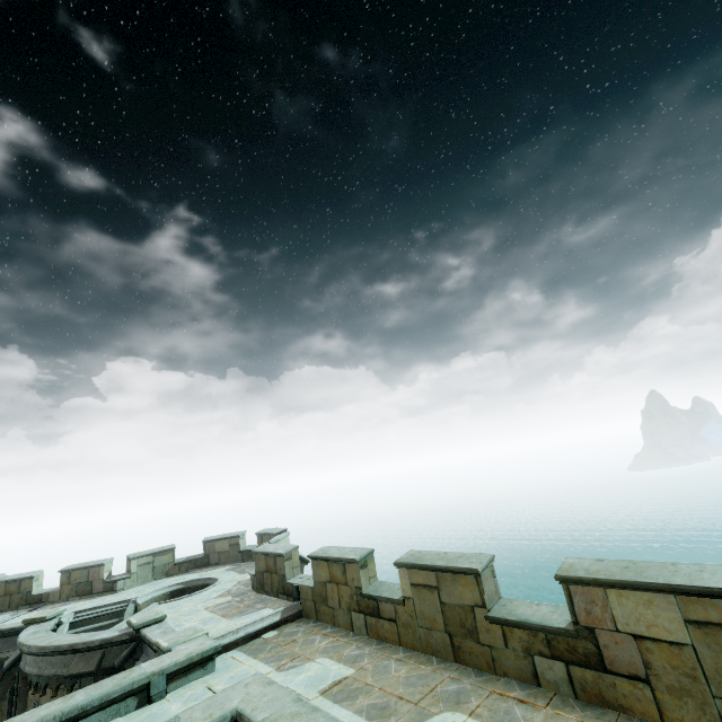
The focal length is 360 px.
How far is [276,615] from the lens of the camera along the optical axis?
10836 mm

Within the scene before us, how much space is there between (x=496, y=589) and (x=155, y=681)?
7.67 metres

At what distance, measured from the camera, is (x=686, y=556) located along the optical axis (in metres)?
74.0

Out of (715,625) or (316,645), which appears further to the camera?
(316,645)

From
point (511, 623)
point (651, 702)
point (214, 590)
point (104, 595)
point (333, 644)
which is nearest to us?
point (651, 702)

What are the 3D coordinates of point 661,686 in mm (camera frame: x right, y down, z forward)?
(4161, 4504, 4996)

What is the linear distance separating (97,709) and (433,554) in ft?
24.6

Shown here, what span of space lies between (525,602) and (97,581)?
20.5 meters

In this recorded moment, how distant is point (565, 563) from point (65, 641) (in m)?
14.7

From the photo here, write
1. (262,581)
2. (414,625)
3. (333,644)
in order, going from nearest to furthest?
(414,625), (333,644), (262,581)

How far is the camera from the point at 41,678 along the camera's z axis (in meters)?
11.4

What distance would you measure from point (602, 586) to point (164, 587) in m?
18.7

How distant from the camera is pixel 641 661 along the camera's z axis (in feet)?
17.0

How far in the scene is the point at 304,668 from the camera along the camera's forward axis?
321 inches

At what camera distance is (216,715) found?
589 centimetres

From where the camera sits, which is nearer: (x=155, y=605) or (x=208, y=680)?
(x=208, y=680)

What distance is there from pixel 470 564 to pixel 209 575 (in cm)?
1591

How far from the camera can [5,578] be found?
1834 centimetres

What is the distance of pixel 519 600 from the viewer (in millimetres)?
6992

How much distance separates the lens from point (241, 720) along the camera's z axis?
5809mm

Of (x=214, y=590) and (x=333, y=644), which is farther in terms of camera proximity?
(x=214, y=590)

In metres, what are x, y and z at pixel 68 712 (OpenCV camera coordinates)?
(-5.64, 6.76, 6.95)

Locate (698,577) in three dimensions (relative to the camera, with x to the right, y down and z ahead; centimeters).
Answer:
(462, 295, 493)
